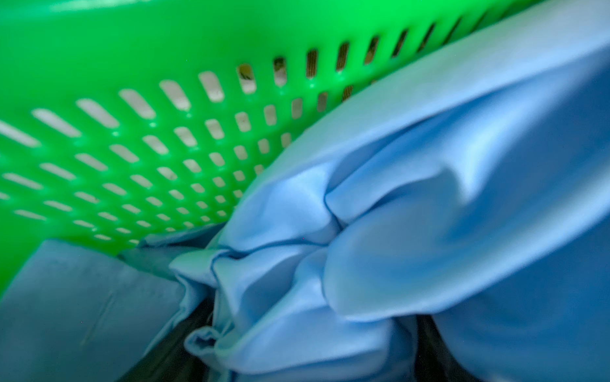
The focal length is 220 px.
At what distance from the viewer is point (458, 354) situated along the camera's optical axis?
0.214ft

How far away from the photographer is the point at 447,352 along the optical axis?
0.219 feet

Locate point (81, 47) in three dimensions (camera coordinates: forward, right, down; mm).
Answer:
(48, -49, -30)

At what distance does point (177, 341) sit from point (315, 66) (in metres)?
0.093

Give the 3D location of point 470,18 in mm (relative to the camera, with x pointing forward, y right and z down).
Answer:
(60, 46, -45)

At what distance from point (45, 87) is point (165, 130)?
27mm

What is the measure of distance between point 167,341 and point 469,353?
0.095 m

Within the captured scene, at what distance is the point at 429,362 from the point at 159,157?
0.119m

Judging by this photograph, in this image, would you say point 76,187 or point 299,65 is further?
point 76,187

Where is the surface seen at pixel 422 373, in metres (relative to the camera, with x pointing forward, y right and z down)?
(0.076, 0.040, 0.058)

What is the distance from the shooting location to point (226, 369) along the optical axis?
73mm

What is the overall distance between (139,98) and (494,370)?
120 millimetres

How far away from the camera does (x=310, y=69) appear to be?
6.6cm

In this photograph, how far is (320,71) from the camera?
66 millimetres

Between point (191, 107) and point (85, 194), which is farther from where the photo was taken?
point (85, 194)

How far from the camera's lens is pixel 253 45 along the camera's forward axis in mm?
55

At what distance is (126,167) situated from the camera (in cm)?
8.6

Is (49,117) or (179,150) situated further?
(179,150)

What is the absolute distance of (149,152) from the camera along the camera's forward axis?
0.268 feet

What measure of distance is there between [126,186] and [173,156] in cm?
2.9

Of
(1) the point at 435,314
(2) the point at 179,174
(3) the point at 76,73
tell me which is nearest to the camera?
(3) the point at 76,73

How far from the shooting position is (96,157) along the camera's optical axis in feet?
0.254

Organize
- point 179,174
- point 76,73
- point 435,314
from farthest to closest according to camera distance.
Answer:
point 179,174 → point 435,314 → point 76,73
